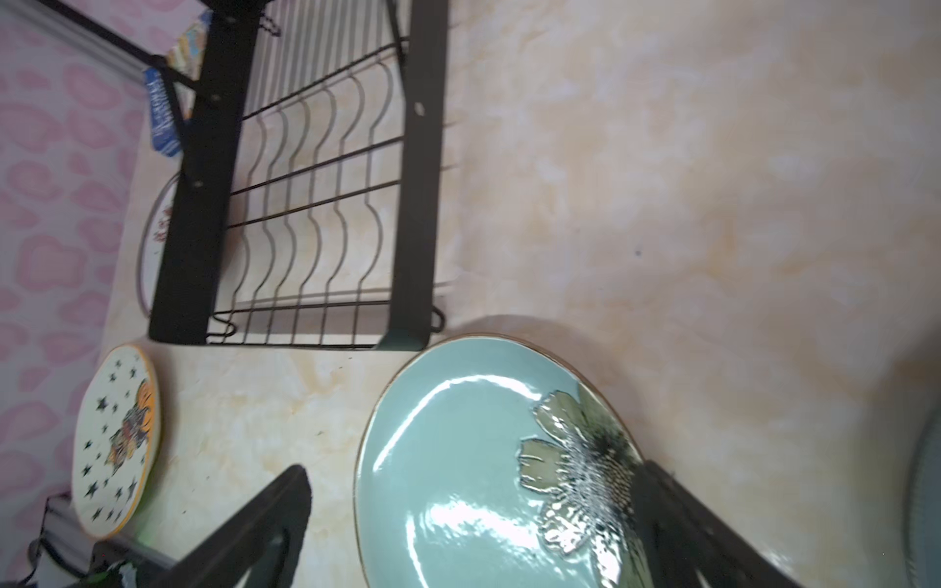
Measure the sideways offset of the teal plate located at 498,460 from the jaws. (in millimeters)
About 22 mm to the right.
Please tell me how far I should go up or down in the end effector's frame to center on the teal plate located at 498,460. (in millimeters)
It's 97 mm down in the gripper's frame.
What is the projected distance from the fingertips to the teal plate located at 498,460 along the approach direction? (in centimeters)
8.3 cm more.
